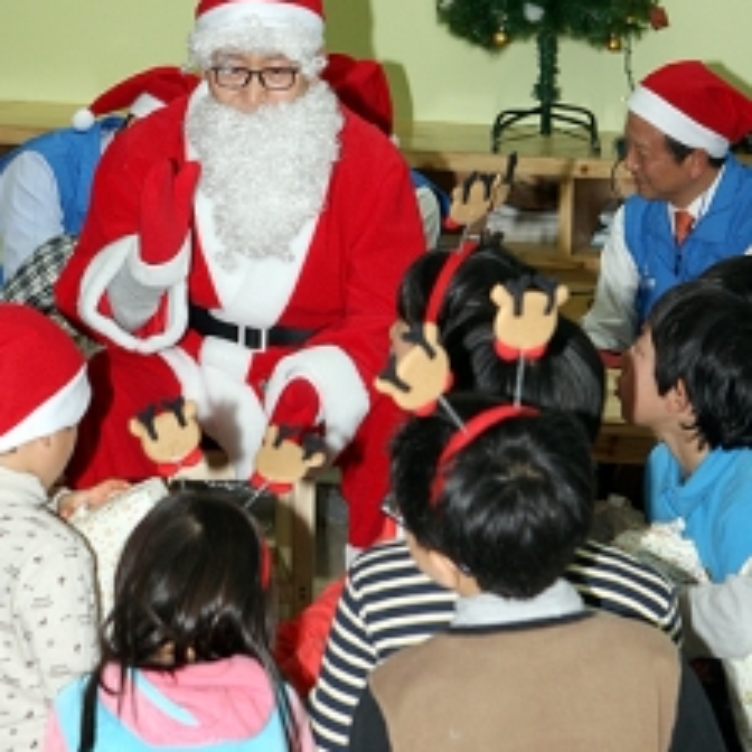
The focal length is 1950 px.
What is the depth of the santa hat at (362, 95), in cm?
411.7
